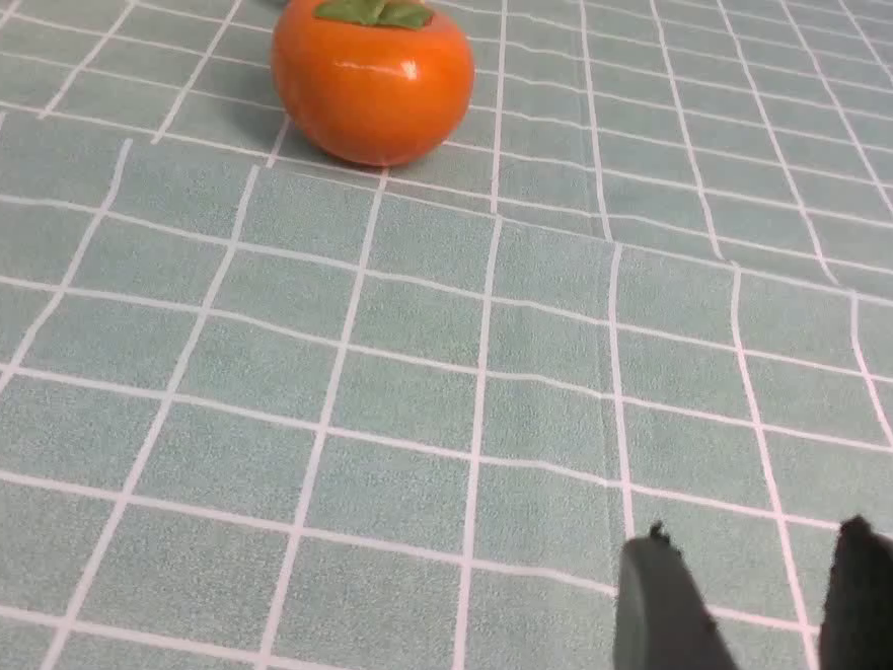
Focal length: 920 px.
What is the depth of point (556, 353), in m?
0.323
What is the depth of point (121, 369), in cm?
28.5
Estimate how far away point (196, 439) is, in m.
0.270
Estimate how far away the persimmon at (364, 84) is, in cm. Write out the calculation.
Physical size ≈ 8.0 cm
Opposite edges: (275, 84), (473, 84)
Size in pixels = 473 - 275 = 198 px
Distance = focal length · physical size / size in pixels = 920 · 8.0 / 198 = 37.2 cm
